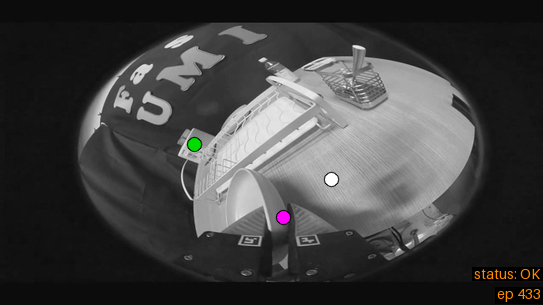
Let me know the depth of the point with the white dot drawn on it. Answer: About 202 mm.
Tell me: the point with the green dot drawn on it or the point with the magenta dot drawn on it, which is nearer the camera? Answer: The point with the magenta dot drawn on it.
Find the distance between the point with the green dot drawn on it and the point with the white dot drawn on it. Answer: About 600 mm.
